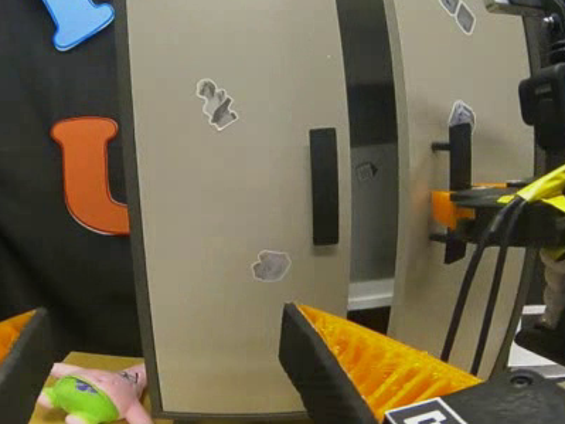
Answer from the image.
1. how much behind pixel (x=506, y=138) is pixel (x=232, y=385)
11.1 centimetres
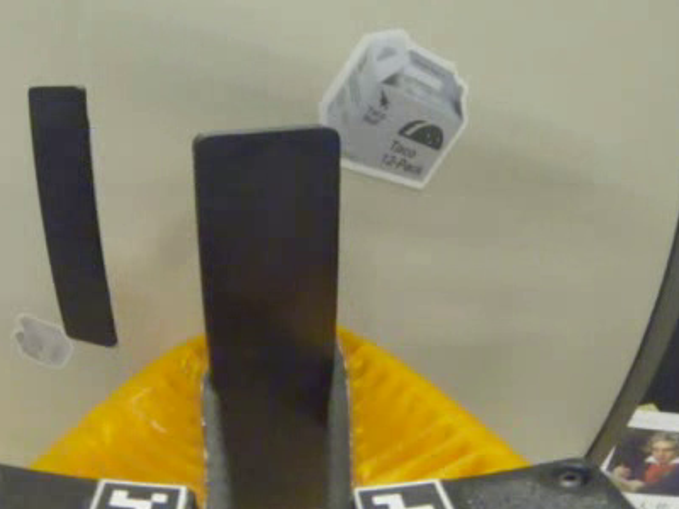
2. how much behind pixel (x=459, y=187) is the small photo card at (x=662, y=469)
34.2 centimetres
